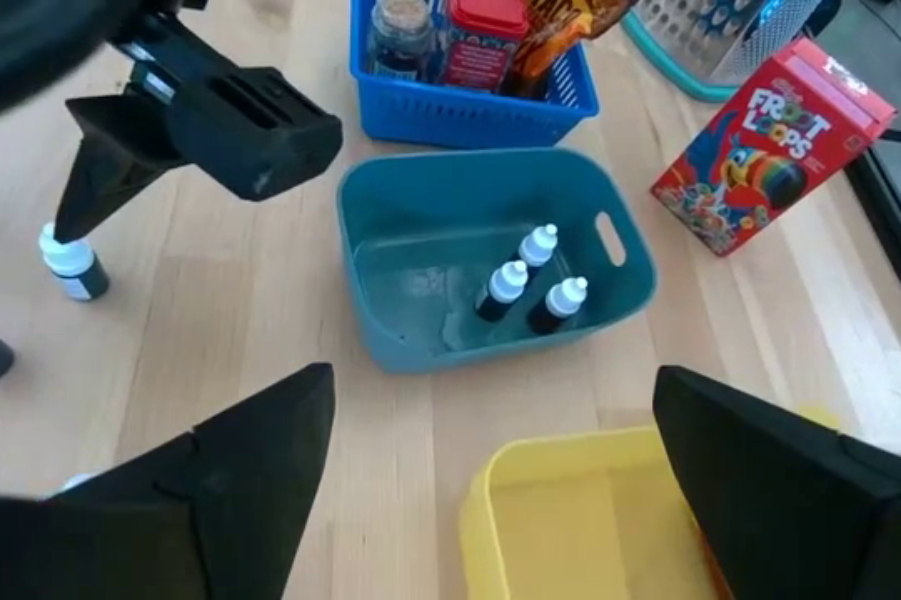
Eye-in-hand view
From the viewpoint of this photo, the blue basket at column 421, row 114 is 324mm away.
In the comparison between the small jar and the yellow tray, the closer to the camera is the yellow tray.
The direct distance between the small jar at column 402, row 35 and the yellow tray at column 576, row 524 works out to 290mm.
